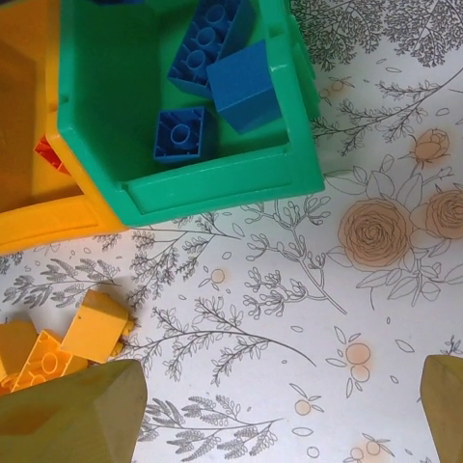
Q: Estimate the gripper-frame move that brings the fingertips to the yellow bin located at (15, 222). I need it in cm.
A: left: 16.7, then down: 2.4, then forward: 14.9
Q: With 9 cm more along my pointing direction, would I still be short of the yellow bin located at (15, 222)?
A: yep
